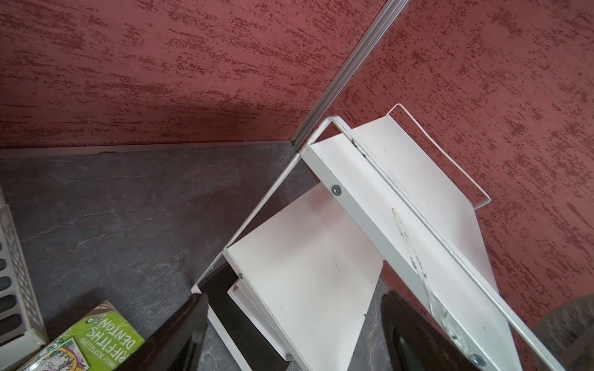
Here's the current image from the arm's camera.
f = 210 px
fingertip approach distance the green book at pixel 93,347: 7.5 cm.
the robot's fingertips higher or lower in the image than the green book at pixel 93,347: Higher.
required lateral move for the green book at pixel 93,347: Left.
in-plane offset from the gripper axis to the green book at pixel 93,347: 23.6 cm left and 18.3 cm down.
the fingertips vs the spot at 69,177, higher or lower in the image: Lower.
